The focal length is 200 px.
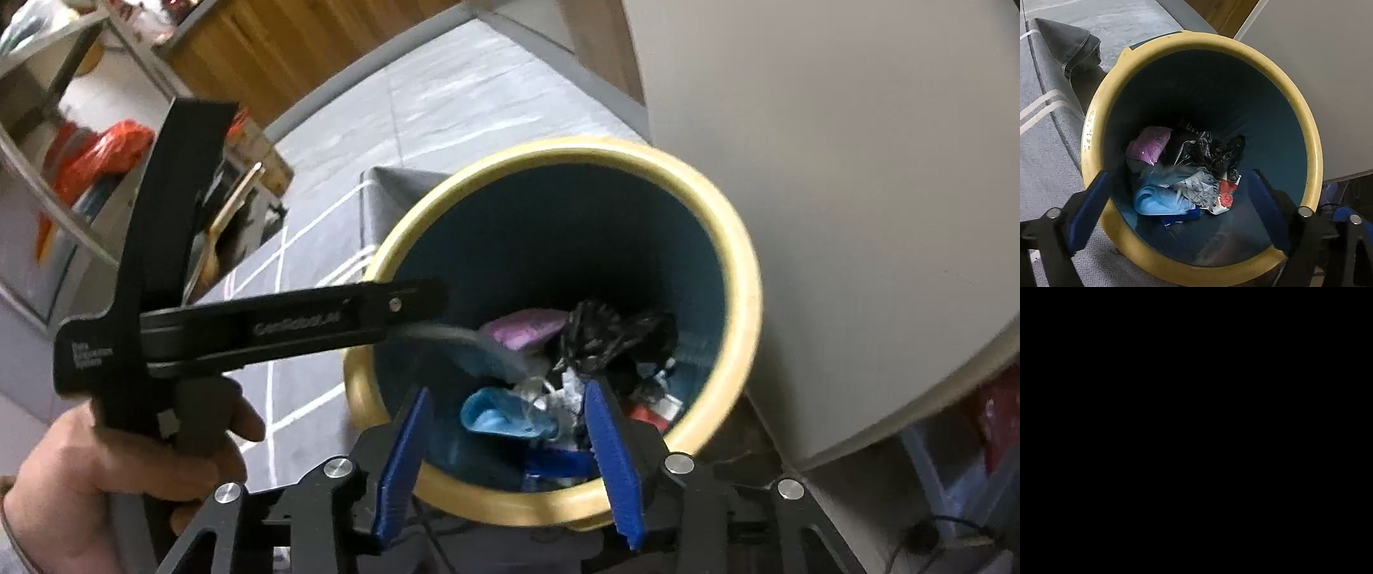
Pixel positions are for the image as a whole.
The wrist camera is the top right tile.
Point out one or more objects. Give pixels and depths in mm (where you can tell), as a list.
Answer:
- purple wrapper (1149,142): 282 mm
- blue face mask (1158,197): 267 mm
- pale rounded tabletop (1357,42)

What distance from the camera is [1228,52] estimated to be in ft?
0.690

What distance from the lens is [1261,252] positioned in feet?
0.553

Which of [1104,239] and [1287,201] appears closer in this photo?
[1287,201]

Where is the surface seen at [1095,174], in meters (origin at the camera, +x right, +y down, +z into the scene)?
(-0.073, 0.024, 0.127)

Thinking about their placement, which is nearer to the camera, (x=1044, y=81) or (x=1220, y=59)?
(x=1044, y=81)

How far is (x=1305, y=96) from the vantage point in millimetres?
249

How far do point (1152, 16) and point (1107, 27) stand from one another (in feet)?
0.494

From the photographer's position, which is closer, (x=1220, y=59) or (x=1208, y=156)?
(x=1220, y=59)

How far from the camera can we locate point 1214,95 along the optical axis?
286 mm

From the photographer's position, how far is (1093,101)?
13.9cm

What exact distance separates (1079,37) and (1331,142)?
453 mm

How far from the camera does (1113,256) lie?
0.467 ft

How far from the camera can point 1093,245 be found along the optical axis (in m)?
0.139

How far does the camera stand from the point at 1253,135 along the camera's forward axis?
1.002ft

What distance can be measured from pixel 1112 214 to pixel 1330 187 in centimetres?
61.5

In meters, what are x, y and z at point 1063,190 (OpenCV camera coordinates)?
(-0.118, 0.047, 0.142)

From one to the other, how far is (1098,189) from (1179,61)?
168 millimetres
